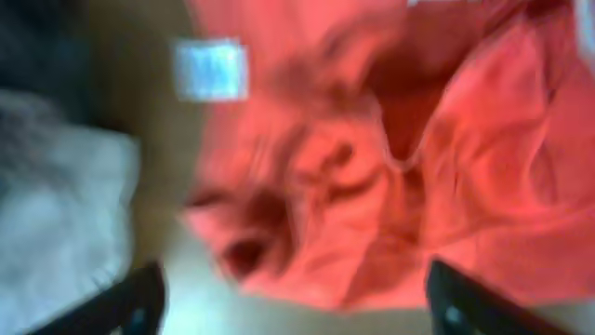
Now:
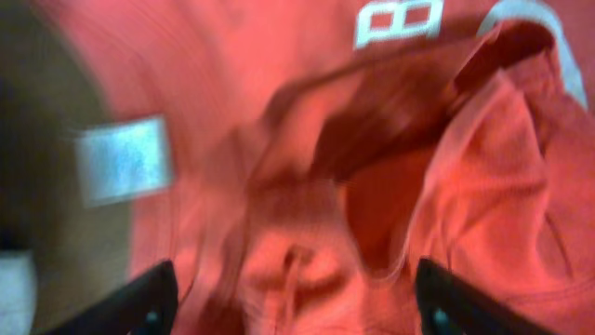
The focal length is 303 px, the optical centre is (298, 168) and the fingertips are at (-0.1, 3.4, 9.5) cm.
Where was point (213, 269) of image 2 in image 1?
[267, 164]
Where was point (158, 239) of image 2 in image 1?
[232, 137]
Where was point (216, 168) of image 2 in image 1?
[280, 84]
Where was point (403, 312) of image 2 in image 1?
[412, 214]
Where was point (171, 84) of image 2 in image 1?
[252, 13]
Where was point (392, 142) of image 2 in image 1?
[423, 78]
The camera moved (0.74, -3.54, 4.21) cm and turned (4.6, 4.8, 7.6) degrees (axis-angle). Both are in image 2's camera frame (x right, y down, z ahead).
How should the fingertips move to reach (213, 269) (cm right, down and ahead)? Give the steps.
Same point in image 1: (267, 164)
Lens distortion: small
Without the rotation = (267, 164) rotated by (-4.6, -4.8, -7.6) degrees = (242, 194)
Parallax in y = 194 − 269 = -75 px
Pixels from centre = 194 − 168 = 26 px
Depth = (focal length × move down − pixels from centre × move ahead) ÷ parallax = (303 × (-3.54) − 26 × 4.21) ÷ (-75) = (-1072.62 − 109.46) ÷ (-75) = -1182.08 ÷ (-75) = 15.8 cm
Right of the camera = (x − centre x) × depth ÷ focal length = (213 − 298) × 15.8 ÷ 303 = -4.4 cm
Down from the camera = (y − centre y) × depth ÷ focal length = (269 − 168) × 15.8 ÷ 303 = 5.3 cm
From the fingertips = (right, down, depth) − fingertips = (-4.4, 5.3, 15.8) − (-0.1, 3.4, 9.5) = (-4.3, 1.9, 6.3) cm
Is that point where the fingertips would close? no
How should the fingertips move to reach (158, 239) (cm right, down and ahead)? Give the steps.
Same point in image 1: (232, 137)
Lens distortion: small
Without the rotation = (232, 137) rotated by (-4.6, -4.8, -7.6) degrees = (203, 172)
Parallax in y = 172 − 239 = -67 px
Pixels from centre = 172 − 168 = 4 px
Depth = (focal length × move down − pixels from centre × move ahead) ÷ parallax = (303 × (-3.54) − 4 × 4.21) ÷ (-67) = (-1072.62 − 16.84) ÷ (-67) = -1089.46 ÷ (-67) = 16.3 cm
Right of the camera = (x − centre x) × depth ÷ focal length = (158 − 298) × 16.3 ÷ 303 = -7.5 cm
Down from the camera = (y − centre y) × depth ÷ focal length = (239 − 168) × 16.3 ÷ 303 = 3.8 cm
From the fingertips = (right, down, depth) − fingertips = (-7.5, 3.8, 16.3) − (-0.1, 3.4, 9.5) = (-7.4, 0.4, 6.8) cm
Is that point where the fingertips would close? no
